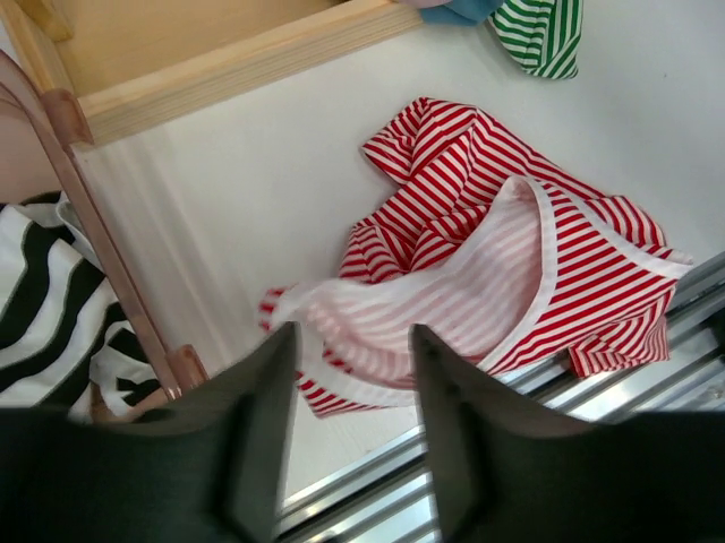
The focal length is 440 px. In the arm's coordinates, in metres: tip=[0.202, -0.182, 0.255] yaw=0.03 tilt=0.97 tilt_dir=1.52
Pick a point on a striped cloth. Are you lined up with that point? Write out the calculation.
Striped cloth: at (539, 31)
Going straight down, the gripper lands at: (329, 323)
Error right in the image ≈ 0.183 m
Error up in the image ≈ 0.266 m
Image right, in the arm's axes = (cos(yaw), sin(yaw)) = (cos(0.03), sin(0.03)) = (1.000, 0.030)
Image up, in the arm's axes = (-sin(yaw), cos(yaw)) = (-0.030, 1.000)
Move = error right * image right + error up * image up = 0.183 * (1.000, 0.030) + 0.266 * (-0.030, 1.000) = (0.175, 0.271) m
Goal = tip + move = (0.202, -0.182) + (0.175, 0.271) = (0.377, 0.089) m
Length of the move = sqrt(0.175^2 + 0.271^2) = 0.323 m
Lined up (within 0.02 m)? 0.323 >= 0.02, so no
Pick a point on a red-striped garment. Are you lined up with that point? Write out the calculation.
Red-striped garment: at (525, 265)
Going straight down, the gripper lands at: (329, 323)
Error right in the image ≈ 0.150 m
Error up in the image ≈ 0.048 m
Image right, in the arm's axes = (cos(yaw), sin(yaw)) = (cos(0.03), sin(0.03)) = (1.000, 0.030)
Image up, in the arm's axes = (-sin(yaw), cos(yaw)) = (-0.030, 1.000)
Move = error right * image right + error up * image up = 0.150 * (1.000, 0.030) + 0.048 * (-0.030, 1.000) = (0.149, 0.052) m
Goal = tip + move = (0.202, -0.182) + (0.149, 0.052) = (0.351, -0.130) m
Length of the move = sqrt(0.149^2 + 0.052^2) = 0.158 m
Lined up (within 0.02 m)? 0.158 >= 0.02, so no
